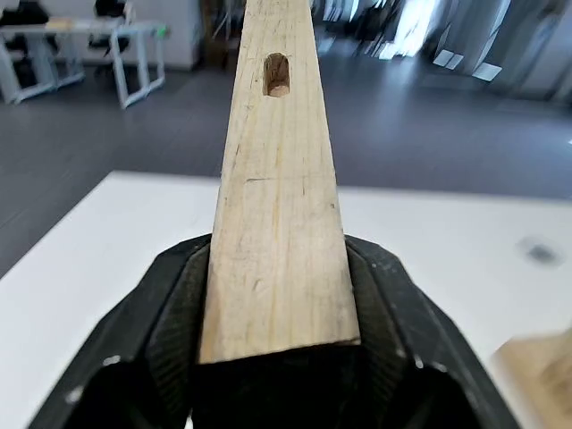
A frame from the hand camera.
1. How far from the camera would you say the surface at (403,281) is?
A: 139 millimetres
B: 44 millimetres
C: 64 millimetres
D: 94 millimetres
C
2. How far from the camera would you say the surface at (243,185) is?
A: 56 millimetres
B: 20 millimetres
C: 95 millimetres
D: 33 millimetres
C
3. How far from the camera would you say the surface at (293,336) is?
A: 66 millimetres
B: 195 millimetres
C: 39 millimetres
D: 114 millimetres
A
